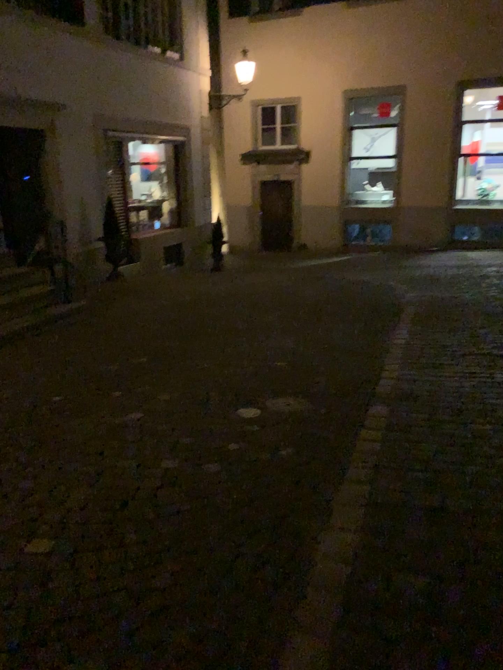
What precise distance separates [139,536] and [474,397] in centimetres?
264

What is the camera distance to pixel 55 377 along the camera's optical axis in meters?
4.44

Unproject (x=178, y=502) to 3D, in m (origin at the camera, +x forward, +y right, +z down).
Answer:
(2.62, -0.34, 0.83)

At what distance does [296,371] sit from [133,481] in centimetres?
210

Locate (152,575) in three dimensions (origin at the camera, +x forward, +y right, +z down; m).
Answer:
(2.11, -0.37, 0.94)

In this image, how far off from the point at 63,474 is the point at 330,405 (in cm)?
185

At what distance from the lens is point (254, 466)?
3.02 metres

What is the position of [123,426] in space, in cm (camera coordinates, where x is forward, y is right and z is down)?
(351, -80, 62)

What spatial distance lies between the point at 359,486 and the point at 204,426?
114 cm

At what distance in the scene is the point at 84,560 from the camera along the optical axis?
7.20 feet

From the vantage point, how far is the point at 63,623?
73.7 inches

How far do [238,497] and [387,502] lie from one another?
2.32 feet

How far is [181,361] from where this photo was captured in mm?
4848

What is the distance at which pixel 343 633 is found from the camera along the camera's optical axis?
6.09ft

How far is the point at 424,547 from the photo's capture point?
89.5 inches

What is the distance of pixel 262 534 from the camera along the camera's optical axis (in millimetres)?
2391

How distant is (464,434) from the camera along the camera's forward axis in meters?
3.34

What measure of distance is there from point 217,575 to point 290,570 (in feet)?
0.94
